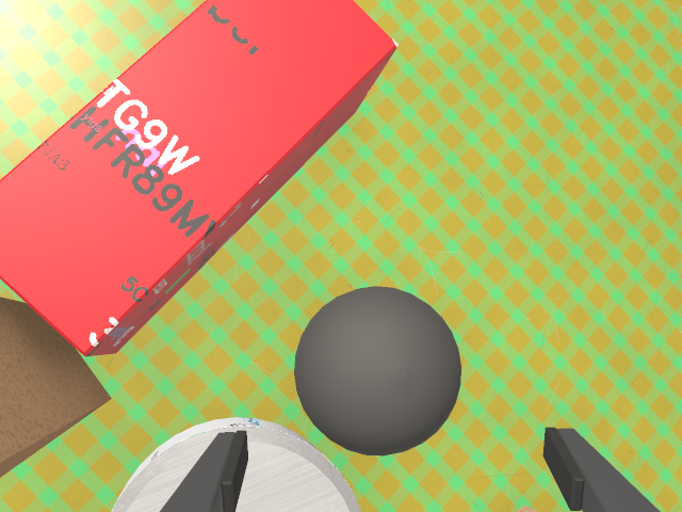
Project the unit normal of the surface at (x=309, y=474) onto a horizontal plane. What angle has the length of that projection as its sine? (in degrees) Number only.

0

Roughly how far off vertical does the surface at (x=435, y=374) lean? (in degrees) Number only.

67

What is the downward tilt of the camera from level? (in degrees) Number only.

76

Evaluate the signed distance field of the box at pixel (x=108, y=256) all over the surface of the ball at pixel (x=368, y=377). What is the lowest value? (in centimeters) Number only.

4

